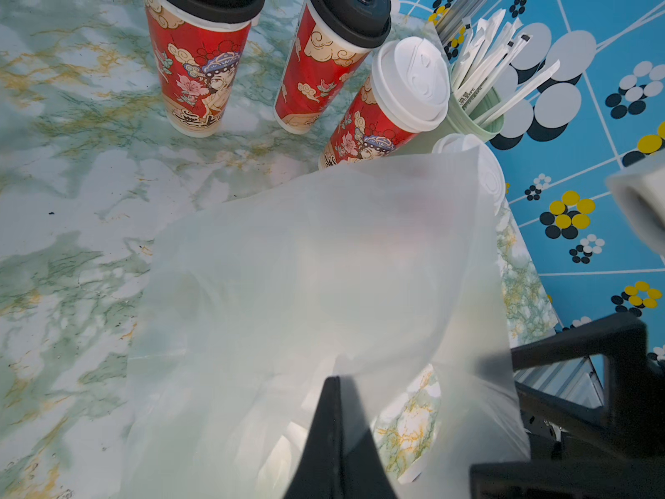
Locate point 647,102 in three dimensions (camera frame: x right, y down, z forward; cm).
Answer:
(52.2, -22.9, 44.7)

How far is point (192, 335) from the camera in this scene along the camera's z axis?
10.92 inches

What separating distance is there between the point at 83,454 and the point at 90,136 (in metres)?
0.263

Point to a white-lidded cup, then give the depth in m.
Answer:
(370, 129), 0.292 m

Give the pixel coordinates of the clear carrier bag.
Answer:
(310, 268)

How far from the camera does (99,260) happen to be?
0.843ft

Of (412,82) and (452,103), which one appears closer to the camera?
(412,82)

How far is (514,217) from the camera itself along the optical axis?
65.6cm

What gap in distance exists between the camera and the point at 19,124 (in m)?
0.249

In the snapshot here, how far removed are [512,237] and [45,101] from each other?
74.4cm

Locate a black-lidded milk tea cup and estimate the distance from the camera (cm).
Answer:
(202, 73), 23.2 cm

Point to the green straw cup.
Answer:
(478, 116)

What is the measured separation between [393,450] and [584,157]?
59.8 cm

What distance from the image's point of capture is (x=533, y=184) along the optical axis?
609mm

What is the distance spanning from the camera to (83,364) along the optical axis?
0.239m

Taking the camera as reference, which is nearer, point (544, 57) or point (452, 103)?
point (452, 103)

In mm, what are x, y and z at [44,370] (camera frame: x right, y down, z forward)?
(-228, 89, 227)

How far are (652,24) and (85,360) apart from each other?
85.2 cm

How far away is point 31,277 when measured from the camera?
234 mm

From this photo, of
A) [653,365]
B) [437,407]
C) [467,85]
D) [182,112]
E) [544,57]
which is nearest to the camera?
[653,365]

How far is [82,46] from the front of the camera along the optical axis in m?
0.285
